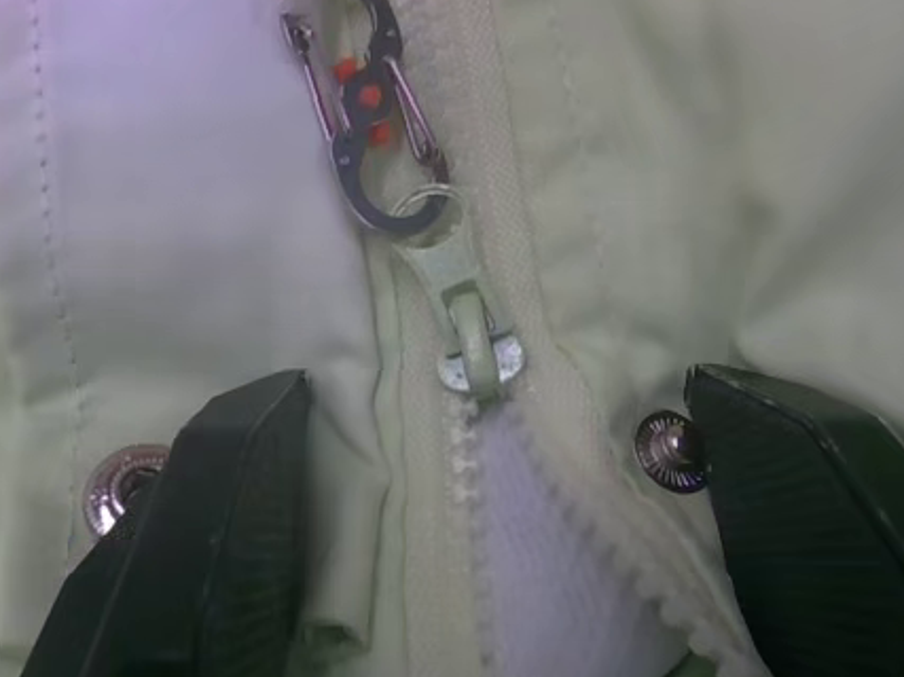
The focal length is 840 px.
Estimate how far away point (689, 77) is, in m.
0.100
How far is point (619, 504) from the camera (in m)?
0.091
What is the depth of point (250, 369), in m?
0.100
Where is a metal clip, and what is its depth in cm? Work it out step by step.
Location: (380, 92)
Edge pixels: (318, 116), (407, 83)
Size in the image = √((407 - 318)² + (116 - 83)²) = 95 px
Physical size ≈ 1.2 cm
Depth = focal length × physical size / size in the image = 840 × 1.2 / 95 = 10.6 cm
